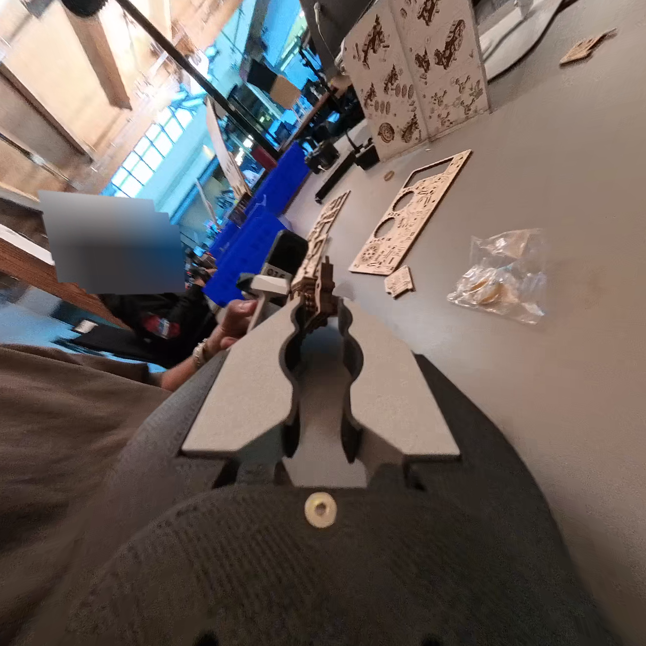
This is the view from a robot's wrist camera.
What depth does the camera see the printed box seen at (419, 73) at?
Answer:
33.8 cm
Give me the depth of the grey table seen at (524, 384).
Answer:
14.3 cm
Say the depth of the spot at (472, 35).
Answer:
27.6 cm
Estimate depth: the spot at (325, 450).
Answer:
22.6 cm
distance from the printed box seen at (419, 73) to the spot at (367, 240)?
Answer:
20.9 cm
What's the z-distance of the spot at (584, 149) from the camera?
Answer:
19.0 cm
